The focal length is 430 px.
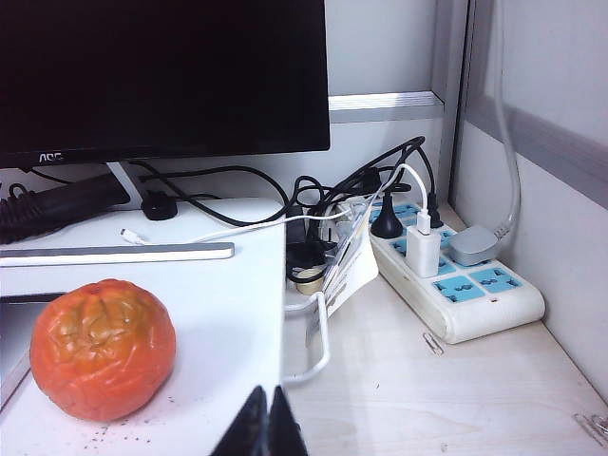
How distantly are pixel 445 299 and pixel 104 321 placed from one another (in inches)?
10.58

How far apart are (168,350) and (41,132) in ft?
0.961

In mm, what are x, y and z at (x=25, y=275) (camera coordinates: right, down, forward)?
(-262, 45, 399)

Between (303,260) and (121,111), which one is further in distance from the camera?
(303,260)

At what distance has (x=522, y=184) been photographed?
42.6 cm

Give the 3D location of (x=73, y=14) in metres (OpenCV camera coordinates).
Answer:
(-0.202, -0.182, 0.371)

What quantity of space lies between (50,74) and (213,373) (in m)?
0.312

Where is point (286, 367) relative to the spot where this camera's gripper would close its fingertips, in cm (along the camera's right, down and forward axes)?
(-1.0, 7.8, 25.7)

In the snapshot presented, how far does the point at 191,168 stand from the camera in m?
0.575

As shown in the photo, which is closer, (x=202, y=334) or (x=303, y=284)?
(x=202, y=334)

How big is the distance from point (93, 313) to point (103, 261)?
203 millimetres

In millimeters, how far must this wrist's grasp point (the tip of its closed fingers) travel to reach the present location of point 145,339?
156

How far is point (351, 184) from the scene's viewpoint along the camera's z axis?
23.69 inches

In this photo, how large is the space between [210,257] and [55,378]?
198 mm

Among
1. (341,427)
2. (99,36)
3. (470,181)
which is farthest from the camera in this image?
(470,181)

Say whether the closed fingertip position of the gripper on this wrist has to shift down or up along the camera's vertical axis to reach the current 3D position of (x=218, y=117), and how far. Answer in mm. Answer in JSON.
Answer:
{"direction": "up", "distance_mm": 141}

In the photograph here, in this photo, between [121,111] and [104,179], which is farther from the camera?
[104,179]

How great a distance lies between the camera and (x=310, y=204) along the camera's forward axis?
572mm

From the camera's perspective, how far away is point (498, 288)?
0.386 meters

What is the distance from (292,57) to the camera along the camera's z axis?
387mm

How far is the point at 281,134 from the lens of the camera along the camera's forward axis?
42.1 cm

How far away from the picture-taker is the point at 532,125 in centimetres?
40.7

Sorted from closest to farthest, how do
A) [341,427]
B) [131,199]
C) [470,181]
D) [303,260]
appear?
[341,427] → [303,260] → [131,199] → [470,181]

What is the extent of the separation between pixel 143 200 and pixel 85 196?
0.204 feet

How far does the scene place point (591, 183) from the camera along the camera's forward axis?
1.067 feet

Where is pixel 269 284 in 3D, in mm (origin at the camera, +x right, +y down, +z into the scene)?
(-34, 49, 364)

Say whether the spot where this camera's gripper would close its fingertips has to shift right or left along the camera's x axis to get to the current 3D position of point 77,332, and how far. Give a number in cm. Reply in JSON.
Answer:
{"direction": "left", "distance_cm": 10.8}
